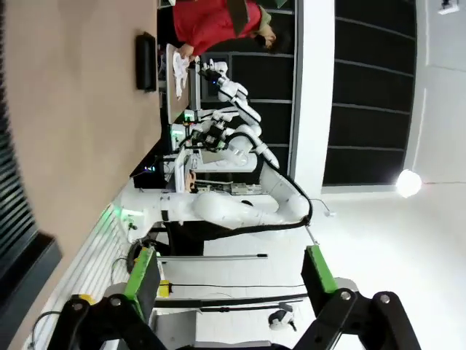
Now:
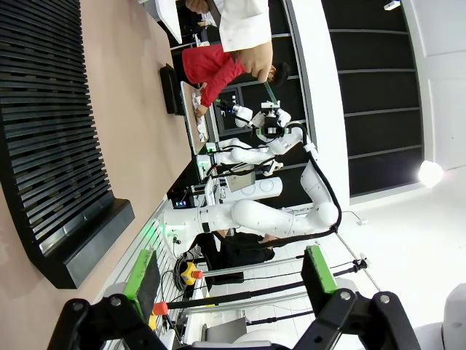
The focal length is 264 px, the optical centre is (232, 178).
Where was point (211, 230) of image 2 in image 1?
[170, 219]
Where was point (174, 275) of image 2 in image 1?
[127, 262]
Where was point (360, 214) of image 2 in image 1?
[330, 205]
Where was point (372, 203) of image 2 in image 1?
[343, 196]
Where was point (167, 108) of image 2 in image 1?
[138, 83]
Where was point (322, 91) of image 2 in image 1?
[314, 76]
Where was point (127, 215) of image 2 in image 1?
[50, 261]
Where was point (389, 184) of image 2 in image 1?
[363, 181]
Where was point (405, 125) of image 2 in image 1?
[391, 126]
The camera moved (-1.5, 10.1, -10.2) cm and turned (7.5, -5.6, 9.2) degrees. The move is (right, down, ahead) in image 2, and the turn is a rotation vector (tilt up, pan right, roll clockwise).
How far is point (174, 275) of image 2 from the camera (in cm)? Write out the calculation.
Same point in image 1: (127, 262)
Lens distortion: too large to triangulate
Estimated depth ≈ 103.7 cm
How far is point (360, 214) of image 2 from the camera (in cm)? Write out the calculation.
Same point in image 1: (330, 205)
Lens distortion: too large to triangulate
Estimated depth ≈ 483.9 cm
